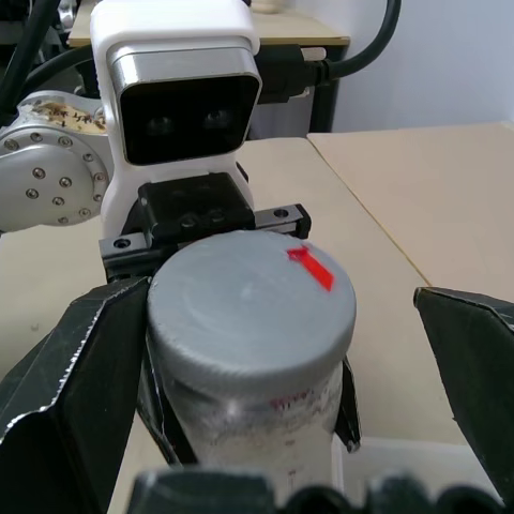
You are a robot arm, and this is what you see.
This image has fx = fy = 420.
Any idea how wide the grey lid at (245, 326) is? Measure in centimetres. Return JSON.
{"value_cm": 4.6}
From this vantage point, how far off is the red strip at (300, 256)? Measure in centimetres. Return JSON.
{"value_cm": 10.9}
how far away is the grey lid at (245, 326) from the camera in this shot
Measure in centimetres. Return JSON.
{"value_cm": 8.9}
